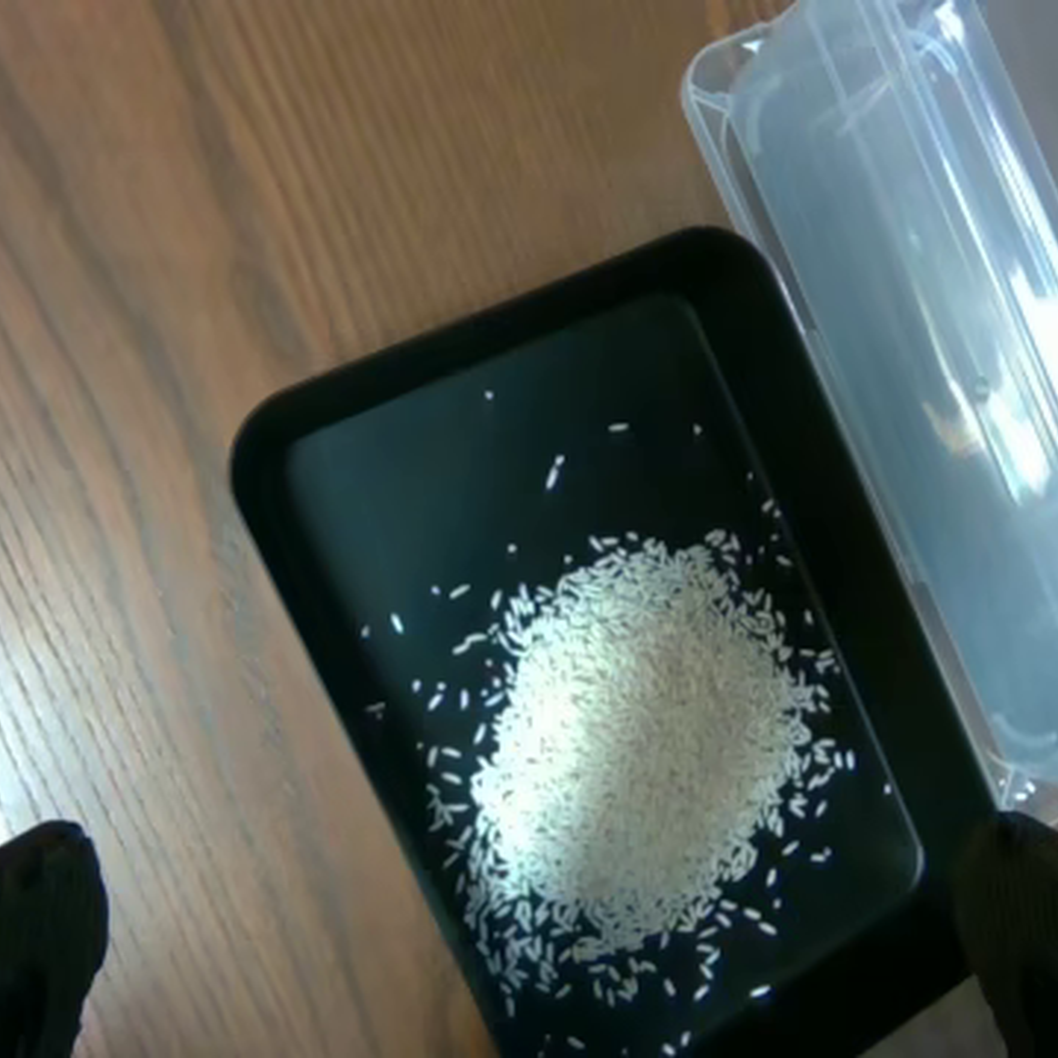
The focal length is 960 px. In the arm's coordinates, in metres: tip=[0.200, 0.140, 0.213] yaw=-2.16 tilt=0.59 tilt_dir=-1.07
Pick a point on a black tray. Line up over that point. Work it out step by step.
Black tray: at (389, 465)
Going straight down, the gripper lands at: (322, 676)
Error right in the picture: about 0.020 m
Error up in the picture: about 0.067 m
Picture right, in the arm's axes = (cos(yaw), sin(yaw)) = (cos(-2.16), sin(-2.16)) = (-0.556, -0.831)
Picture up, in the arm's axes = (-sin(yaw), cos(yaw)) = (0.831, -0.556)
Move = error right * picture right + error up * picture up = 0.020 * (-0.556, -0.831) + 0.067 * (0.831, -0.556) = (0.045, -0.054) m
Goal = tip + move = (0.200, 0.140) + (0.045, -0.054) = (0.245, 0.086) m
Length of the move = sqrt(0.045^2 + (-0.054)^2) = 0.070 m
Already lined up (within 0.02 m)? 0.070 >= 0.02, so no
